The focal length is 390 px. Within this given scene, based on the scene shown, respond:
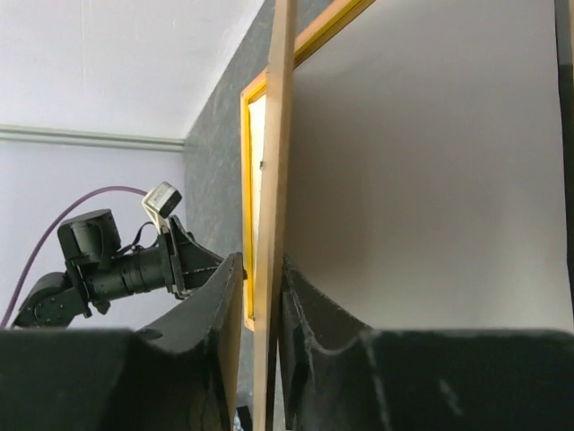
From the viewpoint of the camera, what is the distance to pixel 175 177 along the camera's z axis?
3.439ft

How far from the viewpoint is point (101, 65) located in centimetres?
68.9

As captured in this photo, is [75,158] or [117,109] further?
[75,158]

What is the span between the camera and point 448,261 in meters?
0.26

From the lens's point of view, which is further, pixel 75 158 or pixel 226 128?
pixel 75 158

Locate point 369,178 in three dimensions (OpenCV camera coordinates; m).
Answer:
(0.069, -0.031, 0.328)

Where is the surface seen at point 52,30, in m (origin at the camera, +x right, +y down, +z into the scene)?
(-0.375, -0.295, 0.592)

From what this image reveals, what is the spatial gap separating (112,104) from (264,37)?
1.502 feet

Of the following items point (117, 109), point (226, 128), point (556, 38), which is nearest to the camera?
point (556, 38)

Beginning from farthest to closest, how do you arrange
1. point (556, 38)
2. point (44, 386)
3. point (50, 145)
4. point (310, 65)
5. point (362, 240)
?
point (50, 145) → point (310, 65) → point (362, 240) → point (556, 38) → point (44, 386)

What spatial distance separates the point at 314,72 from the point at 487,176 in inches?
9.03

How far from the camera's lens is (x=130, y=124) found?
0.93 meters

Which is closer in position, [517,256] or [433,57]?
[517,256]

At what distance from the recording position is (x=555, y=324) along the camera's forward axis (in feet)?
0.67

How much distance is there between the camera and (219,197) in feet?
2.34

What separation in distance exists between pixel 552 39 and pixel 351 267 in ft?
0.70

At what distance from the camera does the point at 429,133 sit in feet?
0.90

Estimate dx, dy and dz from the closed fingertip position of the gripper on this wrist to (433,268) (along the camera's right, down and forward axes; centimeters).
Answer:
(11.1, 1.9, 12.1)

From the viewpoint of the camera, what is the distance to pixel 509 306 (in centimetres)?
22.5

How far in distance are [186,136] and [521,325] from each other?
94.5cm

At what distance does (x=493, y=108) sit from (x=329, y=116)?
0.560 ft

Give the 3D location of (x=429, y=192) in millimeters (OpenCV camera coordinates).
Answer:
(98, -16, 275)

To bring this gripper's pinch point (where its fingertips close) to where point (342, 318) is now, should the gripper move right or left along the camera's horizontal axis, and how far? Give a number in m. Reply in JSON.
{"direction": "right", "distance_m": 0.023}

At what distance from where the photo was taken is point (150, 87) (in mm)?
778

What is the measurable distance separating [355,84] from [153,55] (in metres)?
0.47

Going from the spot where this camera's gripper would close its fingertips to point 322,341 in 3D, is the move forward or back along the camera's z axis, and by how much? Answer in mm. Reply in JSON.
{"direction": "back", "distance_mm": 79}

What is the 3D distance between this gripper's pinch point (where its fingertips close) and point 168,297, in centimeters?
89.6
